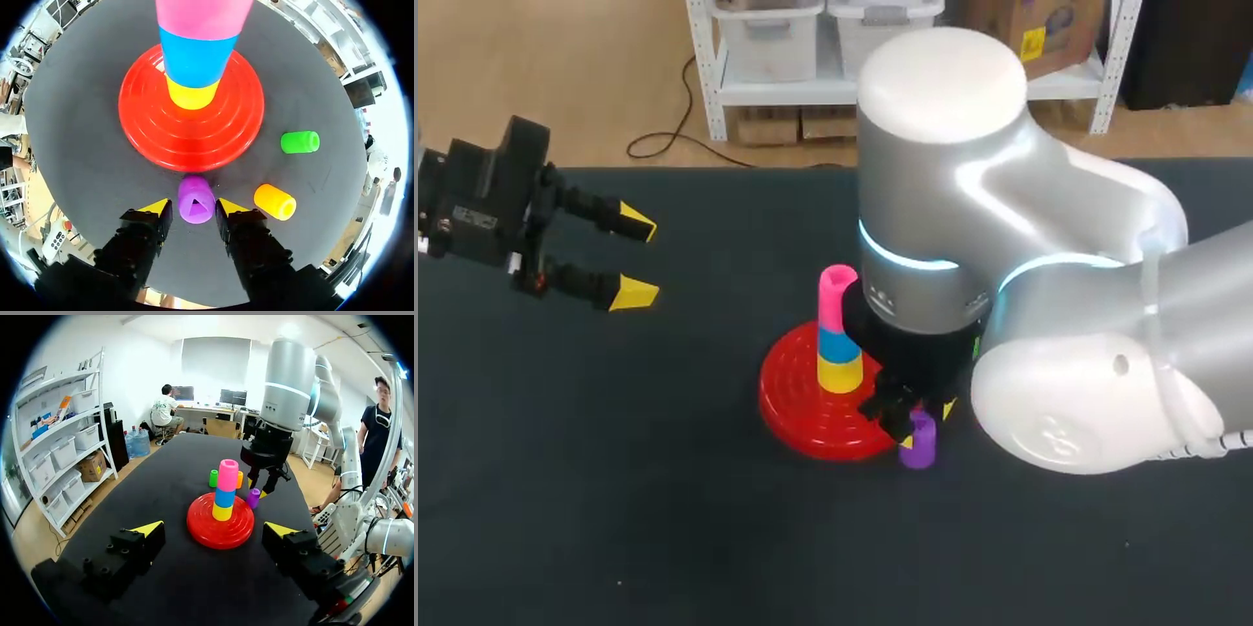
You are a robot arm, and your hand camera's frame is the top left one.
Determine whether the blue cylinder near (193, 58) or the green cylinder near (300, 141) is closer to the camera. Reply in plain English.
the blue cylinder

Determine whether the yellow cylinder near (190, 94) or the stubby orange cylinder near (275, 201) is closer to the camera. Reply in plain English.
the yellow cylinder

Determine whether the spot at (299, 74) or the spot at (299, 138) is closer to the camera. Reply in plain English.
the spot at (299, 138)

